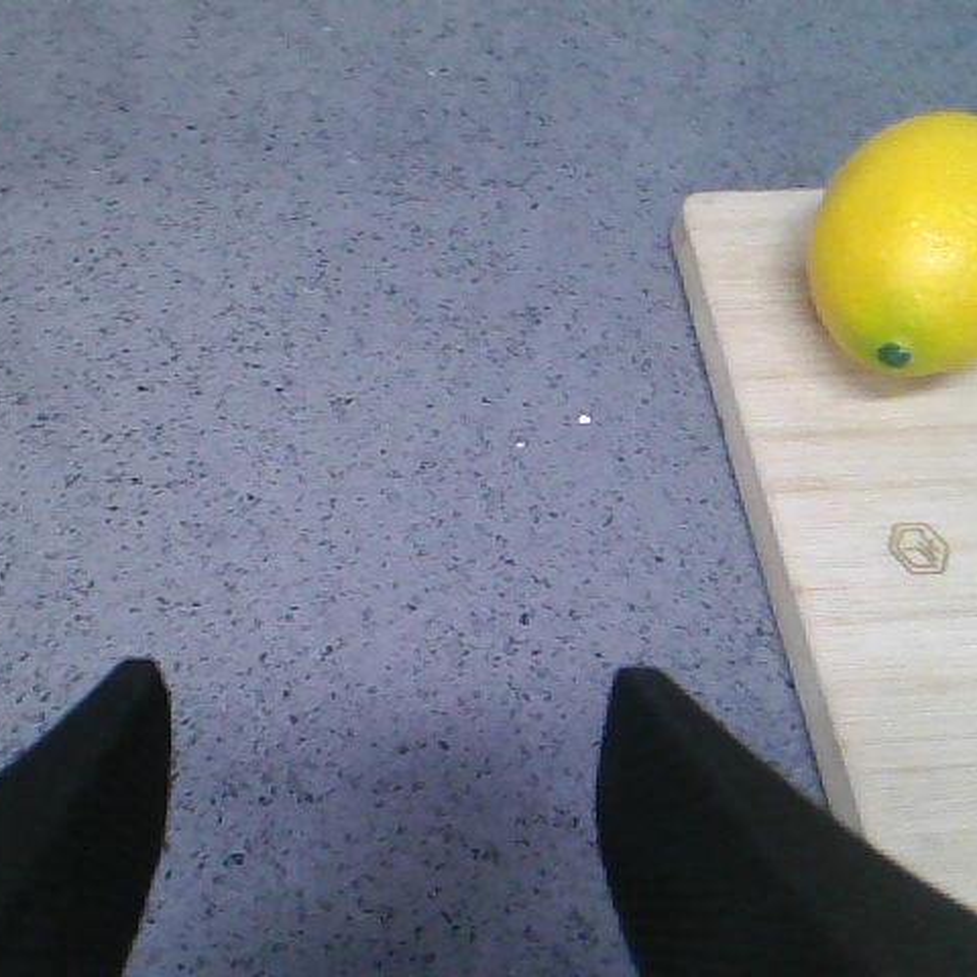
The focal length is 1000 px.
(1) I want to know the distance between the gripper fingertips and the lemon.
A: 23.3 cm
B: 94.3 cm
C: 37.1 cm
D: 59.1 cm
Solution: A: 23.3 cm
